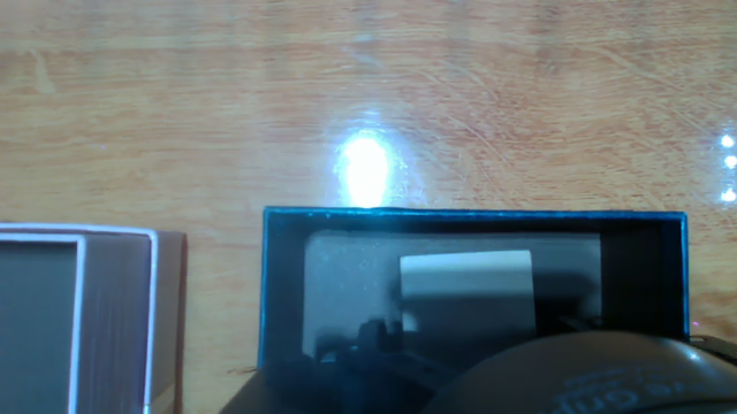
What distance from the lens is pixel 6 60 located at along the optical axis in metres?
0.263

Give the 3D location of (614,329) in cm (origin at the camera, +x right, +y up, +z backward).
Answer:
(10.5, -5.3, -23.0)

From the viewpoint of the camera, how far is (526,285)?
0.239 metres

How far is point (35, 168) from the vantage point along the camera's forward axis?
26.0 centimetres

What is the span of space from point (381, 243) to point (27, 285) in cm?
17.2

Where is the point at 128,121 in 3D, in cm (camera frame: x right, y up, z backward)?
(-12.3, 4.4, -26.0)

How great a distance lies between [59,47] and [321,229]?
162 mm

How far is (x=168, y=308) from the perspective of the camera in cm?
23.8

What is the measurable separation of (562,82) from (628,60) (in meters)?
0.034

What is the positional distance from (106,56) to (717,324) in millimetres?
327

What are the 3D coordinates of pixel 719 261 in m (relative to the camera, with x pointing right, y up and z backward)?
(0.166, -0.025, -0.252)

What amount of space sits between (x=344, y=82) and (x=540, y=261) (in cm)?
12.9

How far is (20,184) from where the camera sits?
0.853ft

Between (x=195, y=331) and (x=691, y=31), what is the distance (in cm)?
28.5

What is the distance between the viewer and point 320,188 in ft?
0.844

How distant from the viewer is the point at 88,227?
0.238 m

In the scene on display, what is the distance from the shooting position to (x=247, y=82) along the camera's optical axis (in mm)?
260

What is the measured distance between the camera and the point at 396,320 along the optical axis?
245 mm
